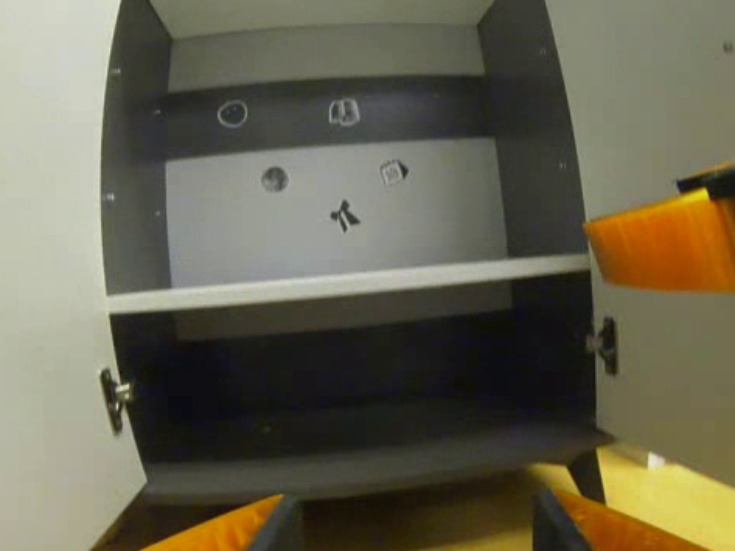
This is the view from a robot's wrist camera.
The spot at (x=316, y=312) vs the spot at (x=78, y=460): is the first one farther from the camera?
Yep
distance from the spot at (x=271, y=478) to the spot at (x=163, y=50) in centimetres?
Around 68.2 centimetres
How far is the spot at (x=271, y=478) from me, looking through this camera in centimetres?
Around 44.0 centimetres
What distance separates the spot at (x=163, y=50) from the camera in centimetres?
Around 64.8 centimetres
Farther one, the spot at (x=670, y=87) or the spot at (x=278, y=441)?
The spot at (x=278, y=441)
